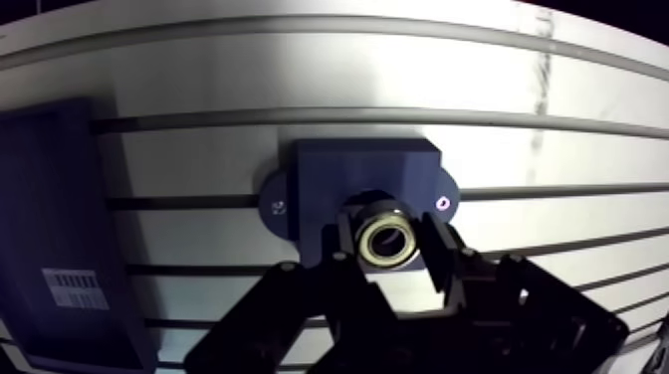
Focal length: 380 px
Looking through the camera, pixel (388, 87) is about 7.8 inches away.
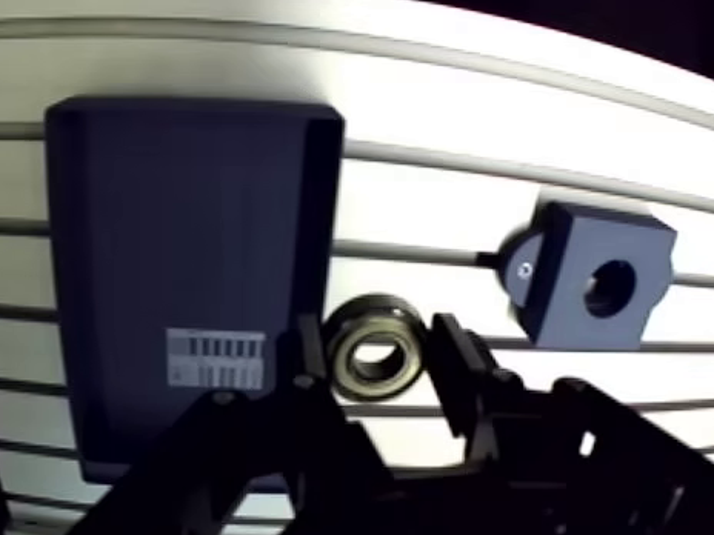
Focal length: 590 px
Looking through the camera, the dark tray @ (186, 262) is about 10.9 inches away.
